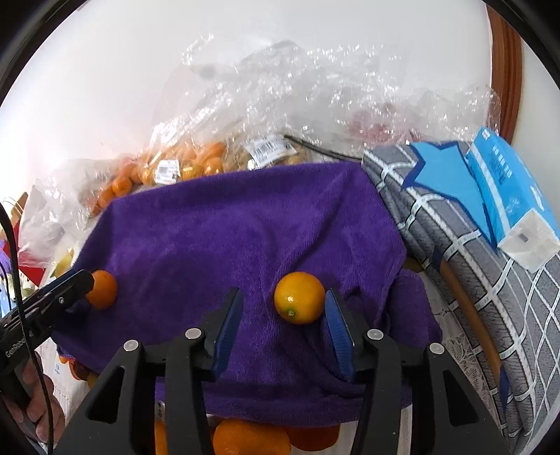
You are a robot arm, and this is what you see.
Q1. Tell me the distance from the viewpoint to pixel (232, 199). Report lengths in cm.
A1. approximately 22 centimetres

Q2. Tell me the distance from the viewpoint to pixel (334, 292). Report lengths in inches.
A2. approximately 4 inches

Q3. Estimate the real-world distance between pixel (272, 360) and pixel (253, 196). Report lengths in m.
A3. approximately 0.16 metres

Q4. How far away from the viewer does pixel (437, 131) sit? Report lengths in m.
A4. approximately 0.24 metres

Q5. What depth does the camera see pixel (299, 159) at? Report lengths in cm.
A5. approximately 24 centimetres

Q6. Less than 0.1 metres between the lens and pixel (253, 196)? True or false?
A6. false

